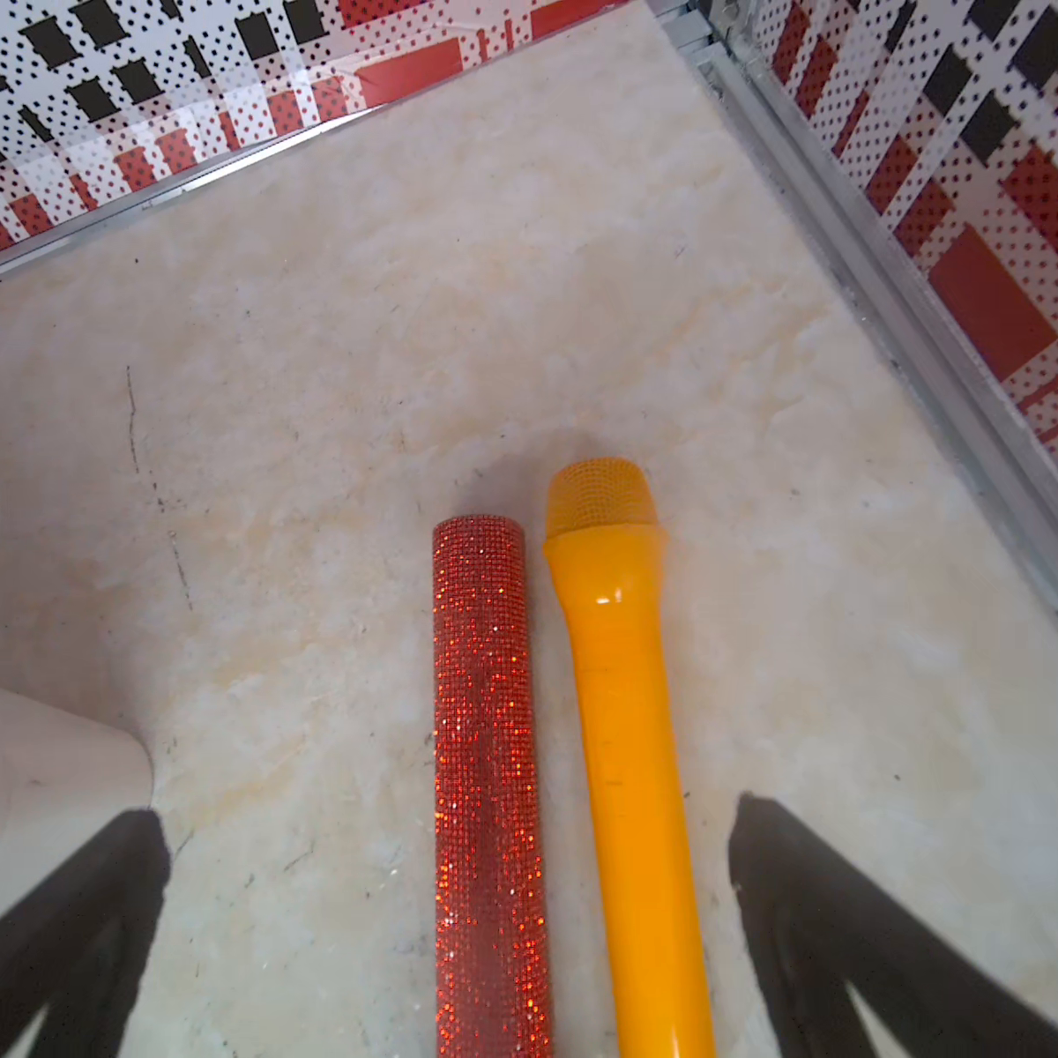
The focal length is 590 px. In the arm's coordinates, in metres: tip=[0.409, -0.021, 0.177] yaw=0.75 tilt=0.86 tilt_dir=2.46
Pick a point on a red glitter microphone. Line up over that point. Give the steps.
Red glitter microphone: at (491, 897)
Where the gripper would land: (503, 815)
Gap right in the image ≈ -0.004 m
Gap up in the image ≈ -0.025 m
Image right, in the arm's axes = (cos(yaw), sin(yaw)) = (cos(0.75), sin(0.75)) = (0.732, 0.682)
Image up, in the arm's axes = (-sin(yaw), cos(yaw)) = (-0.682, 0.732)
Move = gap right × image right + gap up × image up = -0.004 × (0.732, 0.682) + (-0.025) × (-0.682, 0.732) = (0.014, -0.021) m
New position = tip + move = (0.409, -0.021) + (0.014, -0.021) = (0.423, -0.042) m
Distance to move = √(0.014² + (-0.021)²) = 0.025 m
Already lined up (within 0.02 m)? 0.025 ≥ 0.02, so no
